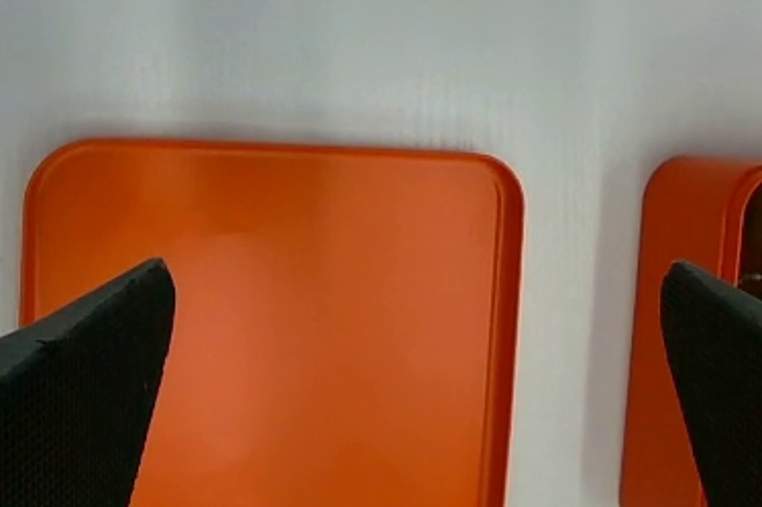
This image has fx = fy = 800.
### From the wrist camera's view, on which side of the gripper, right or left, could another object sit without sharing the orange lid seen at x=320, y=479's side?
right

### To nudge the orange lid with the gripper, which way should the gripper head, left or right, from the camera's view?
left

